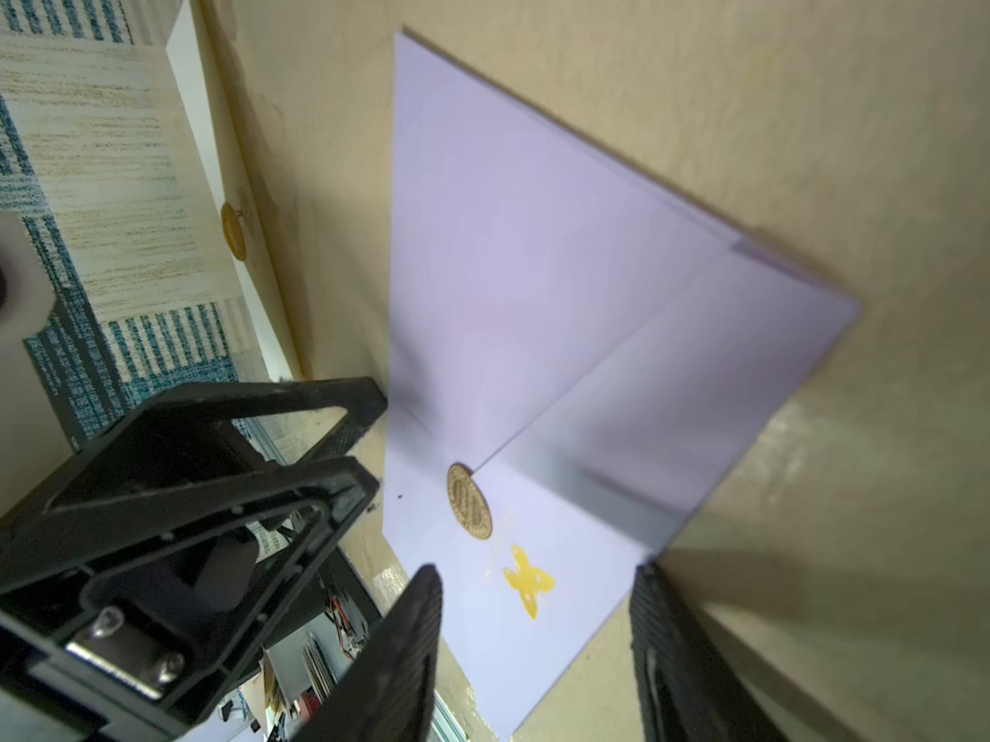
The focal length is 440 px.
**Sideways adjustment for the round gold sticker at (466, 498)? Answer in a sentence.**
Laterally, the round gold sticker at (466, 498) lies away from the gripper tips by 26 millimeters to the left.

**Sideways move to line up with the gold butterfly, please. Answer in a sentence.**
Measured sideways from the fingers, the position of the gold butterfly is 3 millimeters to the left.

**What depth does the camera see the round gold sticker at (466, 498) at? Answer in a sentence.**
The distance from the camera to the round gold sticker at (466, 498) is 152 millimeters.

